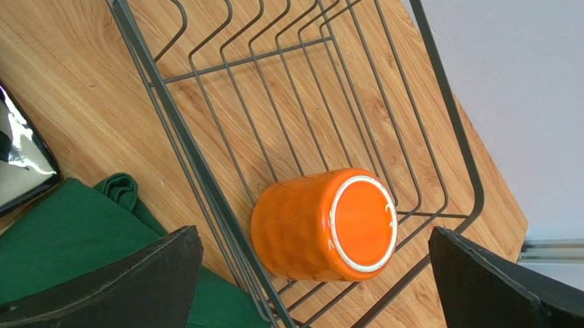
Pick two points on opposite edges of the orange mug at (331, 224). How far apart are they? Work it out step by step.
Real size ≈ 11.5 cm
Edges: (251, 224), (396, 224)
Size in the image = 396 − 251 = 145 px
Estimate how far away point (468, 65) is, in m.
0.553
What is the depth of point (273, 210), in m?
0.309
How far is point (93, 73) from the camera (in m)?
0.289
